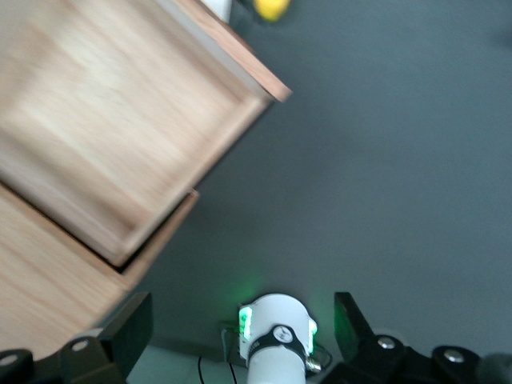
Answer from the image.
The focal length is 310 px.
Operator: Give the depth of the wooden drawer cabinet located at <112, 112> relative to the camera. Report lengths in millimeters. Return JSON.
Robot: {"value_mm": 402}
